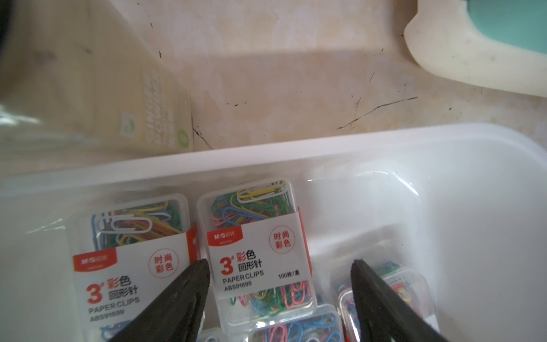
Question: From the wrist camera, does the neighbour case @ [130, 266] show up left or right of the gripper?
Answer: left

